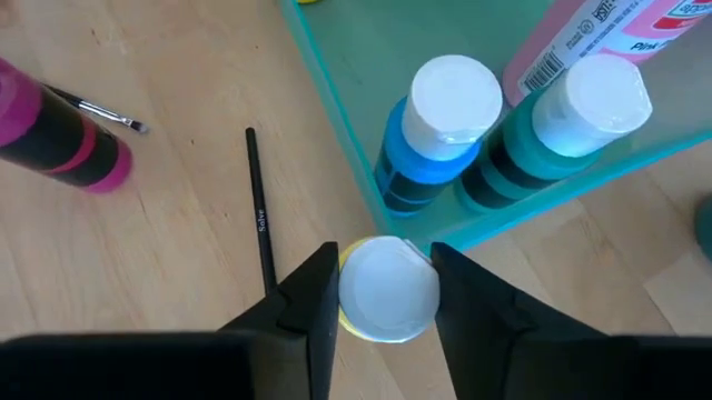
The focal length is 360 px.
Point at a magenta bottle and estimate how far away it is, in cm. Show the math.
Location: (56, 142)
Opposite edges: (29, 168), (70, 107)
Apparent size = sqrt((70 - 29)**2 + (168 - 107)**2) = 73 px
True size ~ 3.0 cm
Depth = focal length * true size / apparent size = 360 * 3.0 / 73 = 14.8 cm
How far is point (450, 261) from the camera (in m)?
0.090
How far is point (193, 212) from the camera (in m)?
0.194
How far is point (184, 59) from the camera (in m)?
0.216
